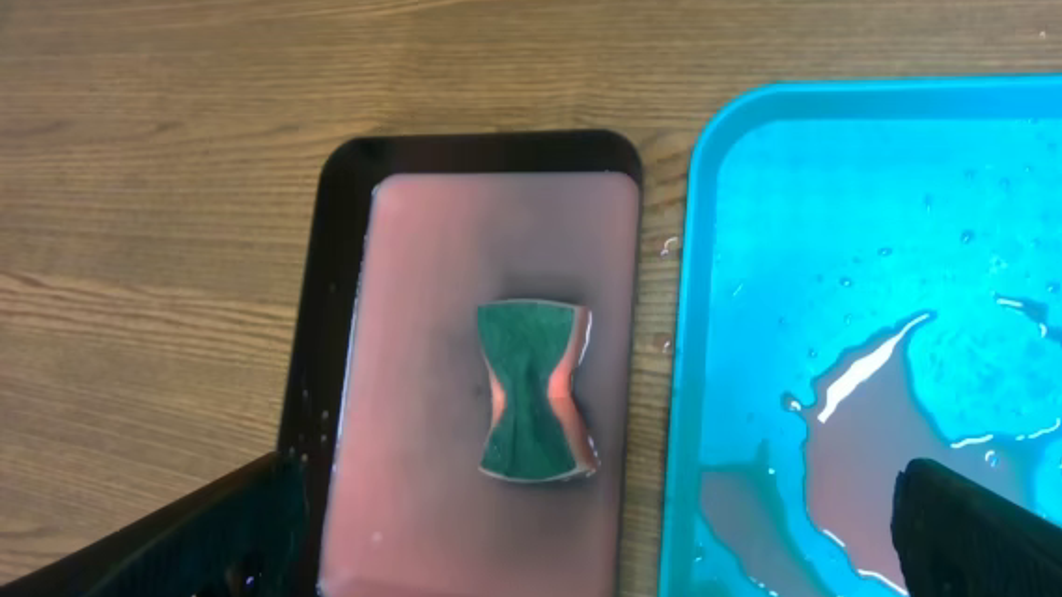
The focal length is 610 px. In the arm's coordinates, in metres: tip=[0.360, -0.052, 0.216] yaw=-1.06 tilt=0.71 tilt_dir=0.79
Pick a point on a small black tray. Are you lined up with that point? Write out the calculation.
Small black tray: pixel (335, 308)
Going straight down, the gripper lands at: (696, 434)
Offset right in the image ≈ -0.205 m
Offset up in the image ≈ 0.067 m
Image right, in the arm's axes = (cos(yaw), sin(yaw)) = (cos(-1.06), sin(-1.06)) = (0.489, -0.872)
Image up, in the arm's axes = (-sin(yaw), cos(yaw)) = (0.872, 0.489)
Move = offset right * image right + offset up * image up = -0.205 * (0.489, -0.872) + 0.067 * (0.872, 0.489) = (-0.042, 0.212) m
New position = tip + move = (0.360, -0.052) + (-0.042, 0.212) = (0.318, 0.160) m
Length of the move = sqrt((-0.042)^2 + 0.212^2) = 0.216 m
Lined up (within 0.02 m)? 0.216 >= 0.02, so no
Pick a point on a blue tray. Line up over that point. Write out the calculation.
Blue tray: pixel (695, 271)
Going straight down, the gripper lands at: (696, 434)
Offset right in the image ≈ 0.002 m
Offset up in the image ≈ 0.081 m
Image right, in the arm's axes = (cos(yaw), sin(yaw)) = (cos(-1.06), sin(-1.06)) = (0.489, -0.872)
Image up, in the arm's axes = (-sin(yaw), cos(yaw)) = (0.872, 0.489)
Move = offset right * image right + offset up * image up = 0.002 * (0.489, -0.872) + 0.081 * (0.872, 0.489) = (0.072, 0.038) m
New position = tip + move = (0.360, -0.052) + (0.072, 0.038) = (0.432, -0.014) m
Length of the move = sqrt(0.072^2 + 0.038^2) = 0.081 m
Lined up to begin with (within 0.02 m)? 0.081 >= 0.02, so no
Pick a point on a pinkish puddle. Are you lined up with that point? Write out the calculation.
Pinkish puddle: pixel (850, 493)
Going straight down, the gripper lands at: (696, 434)
Offset right in the image ≈ 0.070 m
Offset up in the image ≈ -0.026 m
Image right, in the arm's axes = (cos(yaw), sin(yaw)) = (cos(-1.06), sin(-1.06)) = (0.489, -0.872)
Image up, in the arm's axes = (-sin(yaw), cos(yaw)) = (0.872, 0.489)
Move = offset right * image right + offset up * image up = 0.070 * (0.489, -0.872) + (-0.026) * (0.872, 0.489) = (0.012, -0.074) m
New position = tip + move = (0.360, -0.052) + (0.012, -0.074) = (0.372, -0.126) m
Length of the move = sqrt(0.012^2 + (-0.074)^2) = 0.075 m
Lined up (within 0.02 m)? 0.075 >= 0.02, so no
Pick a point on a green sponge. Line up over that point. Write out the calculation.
Green sponge: pixel (536, 392)
Going straight down, the gripper lands at: (696, 434)
Offset right in the image ≈ -0.076 m
Offset up in the image ≈ 0.020 m
Image right, in the arm's axes = (cos(yaw), sin(yaw)) = (cos(-1.06), sin(-1.06)) = (0.489, -0.872)
Image up, in the arm's axes = (-sin(yaw), cos(yaw)) = (0.872, 0.489)
Move = offset right * image right + offset up * image up = -0.076 * (0.489, -0.872) + 0.020 * (0.872, 0.489) = (-0.020, 0.076) m
New position = tip + move = (0.360, -0.052) + (-0.020, 0.076) = (0.340, 0.024) m
Length of the move = sqrt((-0.020)^2 + 0.076^2) = 0.079 m
Lined up to begin with (within 0.02 m)? 0.079 >= 0.02, so no
